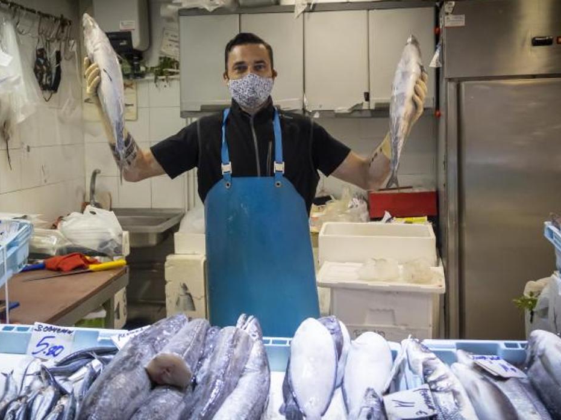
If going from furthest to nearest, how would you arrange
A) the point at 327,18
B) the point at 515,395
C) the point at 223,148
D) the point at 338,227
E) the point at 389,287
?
the point at 327,18 → the point at 338,227 → the point at 389,287 → the point at 223,148 → the point at 515,395

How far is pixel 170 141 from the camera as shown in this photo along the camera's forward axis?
7.98ft

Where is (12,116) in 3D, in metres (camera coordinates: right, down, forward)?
(-1.78, -0.62, 3.84)

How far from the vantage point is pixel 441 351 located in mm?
1440

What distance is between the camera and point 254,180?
7.86 ft

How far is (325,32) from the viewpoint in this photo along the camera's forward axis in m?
4.52

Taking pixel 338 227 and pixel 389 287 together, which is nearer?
pixel 389 287

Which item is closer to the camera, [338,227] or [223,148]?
[223,148]

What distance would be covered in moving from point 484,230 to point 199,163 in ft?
7.77

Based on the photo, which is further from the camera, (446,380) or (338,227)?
(338,227)

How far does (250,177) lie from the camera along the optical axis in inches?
94.8

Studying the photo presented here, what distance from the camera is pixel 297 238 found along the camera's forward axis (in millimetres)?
2471

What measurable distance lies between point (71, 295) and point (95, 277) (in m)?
0.39

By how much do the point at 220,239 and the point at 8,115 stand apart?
221 cm

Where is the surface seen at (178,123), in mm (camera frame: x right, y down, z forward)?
(-899, -769, 5192)

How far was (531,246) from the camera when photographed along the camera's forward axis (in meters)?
4.05

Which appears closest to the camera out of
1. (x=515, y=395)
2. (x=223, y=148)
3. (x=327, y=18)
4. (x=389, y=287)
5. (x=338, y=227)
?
(x=515, y=395)

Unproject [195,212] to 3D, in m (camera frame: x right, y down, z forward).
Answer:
(-0.66, 0.02, 4.59)

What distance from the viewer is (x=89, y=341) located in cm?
150

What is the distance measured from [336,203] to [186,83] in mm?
1511

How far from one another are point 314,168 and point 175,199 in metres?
3.00

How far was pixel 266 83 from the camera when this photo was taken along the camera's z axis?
238cm

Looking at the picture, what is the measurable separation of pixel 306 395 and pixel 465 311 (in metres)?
3.23
